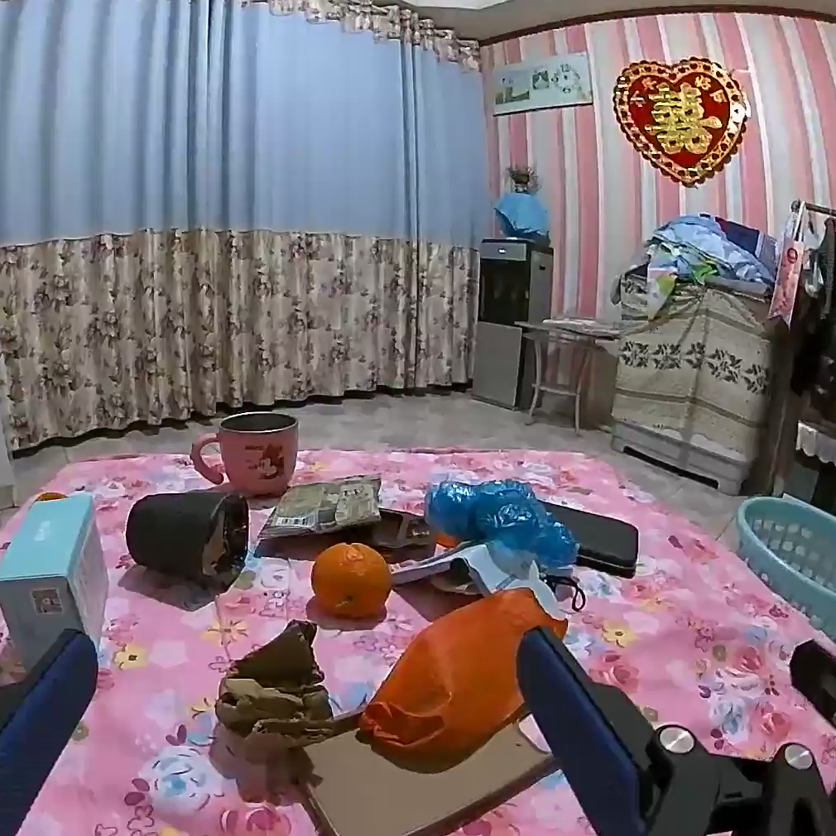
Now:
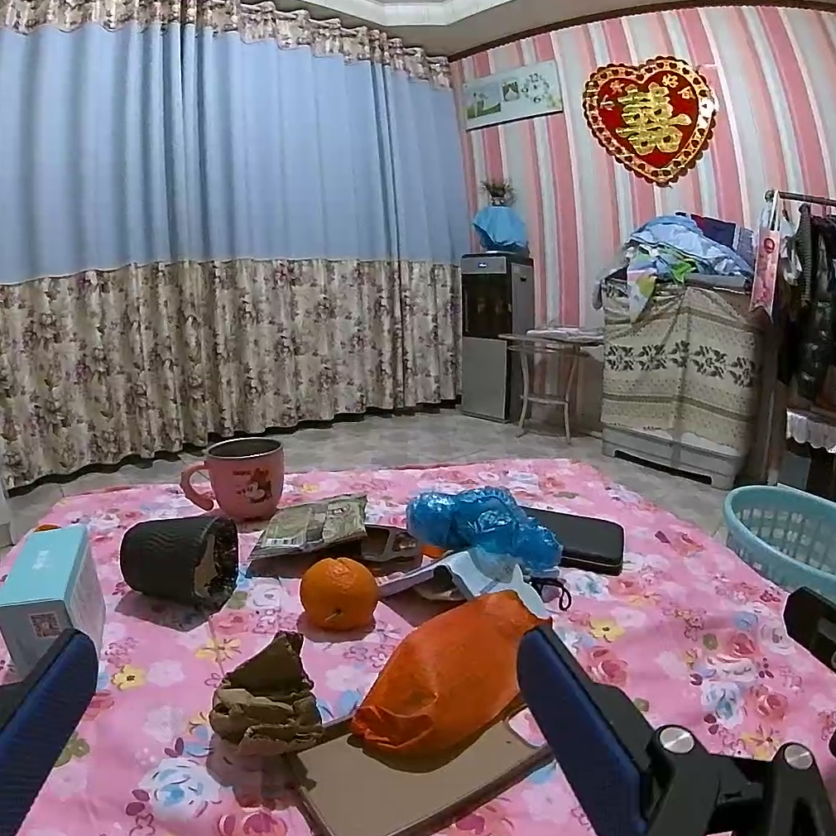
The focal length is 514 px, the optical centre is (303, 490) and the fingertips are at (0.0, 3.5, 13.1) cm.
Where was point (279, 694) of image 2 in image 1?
[288, 685]
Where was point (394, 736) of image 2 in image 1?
[404, 734]
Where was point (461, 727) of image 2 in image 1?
[473, 728]
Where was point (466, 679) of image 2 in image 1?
[480, 679]
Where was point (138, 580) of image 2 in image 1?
[144, 554]
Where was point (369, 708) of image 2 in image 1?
[380, 704]
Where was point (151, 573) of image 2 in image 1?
[158, 548]
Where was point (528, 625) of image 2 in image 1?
[543, 625]
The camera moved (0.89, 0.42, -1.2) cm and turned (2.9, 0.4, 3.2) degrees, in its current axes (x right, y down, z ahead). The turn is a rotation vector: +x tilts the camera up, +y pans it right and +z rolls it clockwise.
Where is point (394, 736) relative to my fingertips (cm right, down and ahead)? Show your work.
Match in image 1: (404, 734)
Lens distortion: significant, but it mostly cancels in the depth
With the camera's turn undone = (404, 734) rotated by (-2.9, -0.4, -3.2) degrees = (417, 760)
Disparity in y = 760 - 736 = 24 px
Pixels from centre = 760 - 490 = 270 px
Depth = (focal length · move down - pixels from centre · move ahead) / disparity = (514 · 0.42 - 270 · (-1.2)) / 24 = (215.88 - (-324)) / 24 = 539.88 / 24 = 22.5 cm
Right of the camera ≈ 4.4 cm
Down from the camera ≈ 11.9 cm
From the fingertips = (right, down, depth) - fingertips = (4.4, 11.9, 22.5) - (0.0, 3.5, 13.1) = (4.4, 8.4, 9.4) cm
Would the fingertips close on that exact spot? no
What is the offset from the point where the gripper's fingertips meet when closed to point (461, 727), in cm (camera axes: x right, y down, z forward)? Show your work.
Match in image 1: (473, 728)
Lens distortion: too large to triangulate
Depth ≈ 22.1 cm
Right of the camera ≈ 7.6 cm
Down from the camera ≈ 11.5 cm
From the fingertips = (right, down, depth) - fingertips = (7.6, 11.5, 22.1) - (0.0, 3.5, 13.1) = (7.6, 8.0, 9.0) cm
Would the fingertips close on that exact spot? no
